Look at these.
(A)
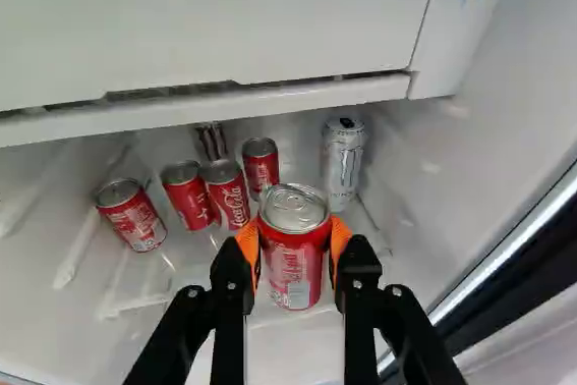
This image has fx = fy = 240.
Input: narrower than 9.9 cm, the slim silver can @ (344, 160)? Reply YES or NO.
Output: YES
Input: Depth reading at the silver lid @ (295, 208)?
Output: 17.5 cm
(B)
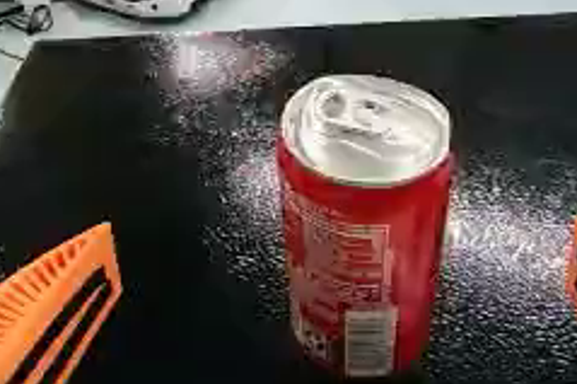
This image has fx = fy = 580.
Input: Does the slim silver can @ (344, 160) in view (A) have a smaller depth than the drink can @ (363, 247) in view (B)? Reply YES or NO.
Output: NO
